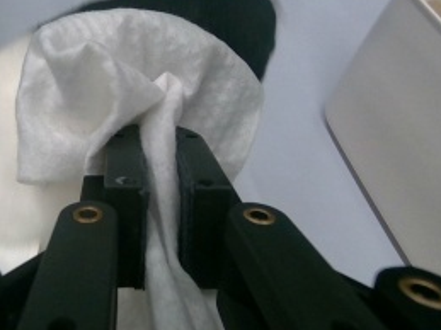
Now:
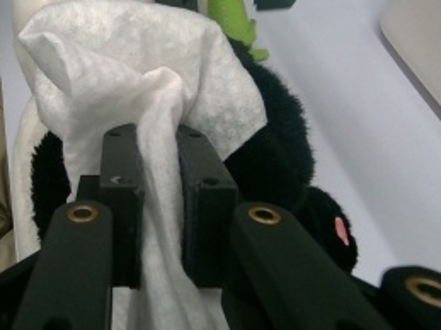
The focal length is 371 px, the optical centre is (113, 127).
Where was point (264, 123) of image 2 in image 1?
hidden
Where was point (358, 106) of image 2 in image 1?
[302, 188]
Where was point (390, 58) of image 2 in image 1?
[333, 143]
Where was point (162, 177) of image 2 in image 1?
moved
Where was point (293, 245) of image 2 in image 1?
on the gripper
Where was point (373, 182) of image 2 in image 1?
hidden
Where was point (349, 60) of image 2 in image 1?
[298, 143]
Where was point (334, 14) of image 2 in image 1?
[288, 97]
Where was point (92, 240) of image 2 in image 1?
on the gripper
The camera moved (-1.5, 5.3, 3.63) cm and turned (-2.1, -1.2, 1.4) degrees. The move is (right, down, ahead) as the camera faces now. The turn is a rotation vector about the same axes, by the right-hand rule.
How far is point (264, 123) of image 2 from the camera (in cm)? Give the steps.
Same point in image 1: hidden, so can't triangulate
Depth ≈ 12.5 cm
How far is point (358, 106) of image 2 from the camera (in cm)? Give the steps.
Same point in image 1: (302, 188)
Lens distortion: small
With the camera's turn undone = (302, 188) rotated by (2.1, 1.2, -1.4) degrees = (312, 170)
Disparity in y = 170 - 106 = 64 px
Pixels from centre = 170 - 127 = 43 px
Depth = (focal length × move down - pixels from centre × move ahead) / disparity = (371 × 5.3 - 43 × 3.63) / 64 = (1966.3 - 156.09) / 64 = 1810.21 / 64 = 28.3 cm
